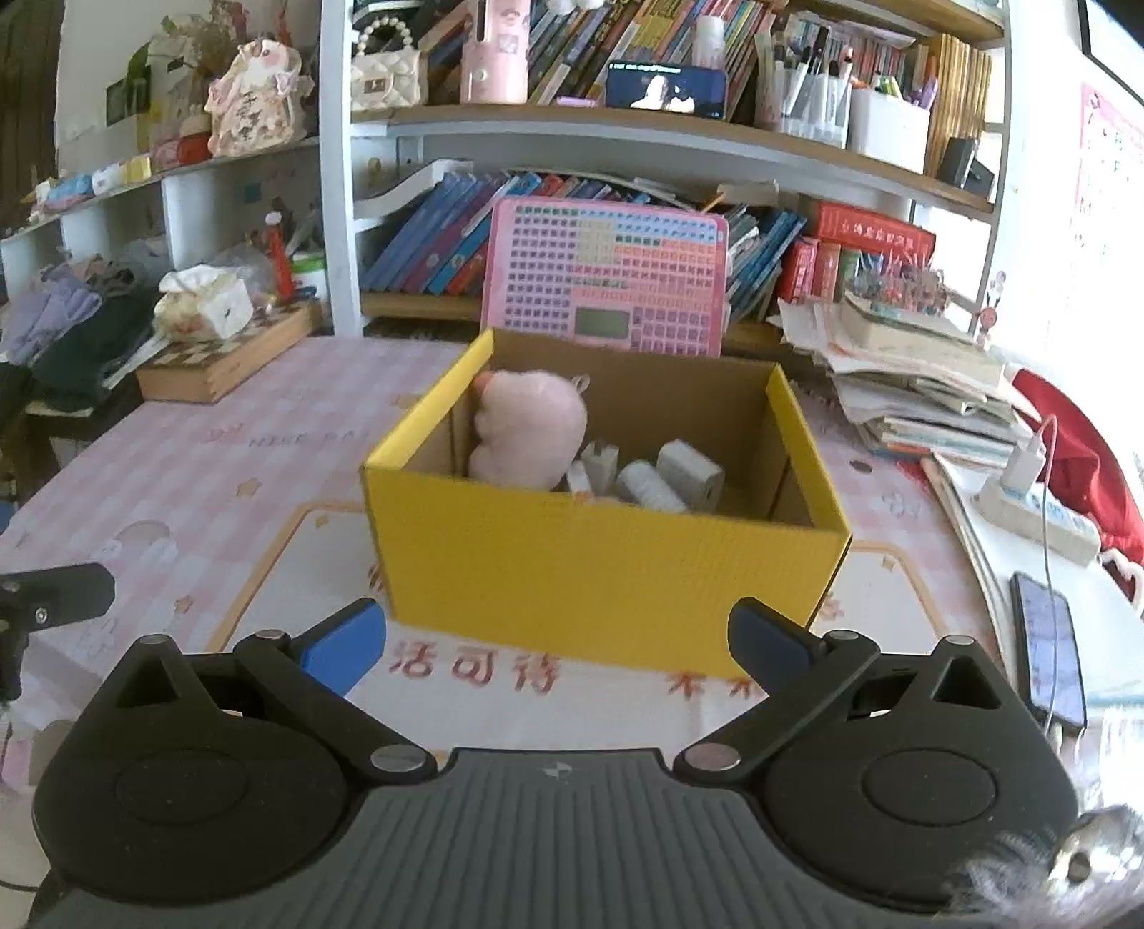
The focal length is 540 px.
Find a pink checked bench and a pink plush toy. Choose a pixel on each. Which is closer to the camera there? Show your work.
Pink checked bench: at (237, 457), depth ≈ 46.9 cm
Pink plush toy: at (528, 428), depth ≈ 37.6 cm
Compare the depths: 37.6 < 46.9
Closer to the camera: pink plush toy
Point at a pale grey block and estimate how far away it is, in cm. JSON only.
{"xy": [690, 472], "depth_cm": 40.4}
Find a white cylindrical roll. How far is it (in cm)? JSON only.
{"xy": [647, 485], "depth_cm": 40.2}
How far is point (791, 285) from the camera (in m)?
0.697
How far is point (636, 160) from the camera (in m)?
0.761
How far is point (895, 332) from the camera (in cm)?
52.1
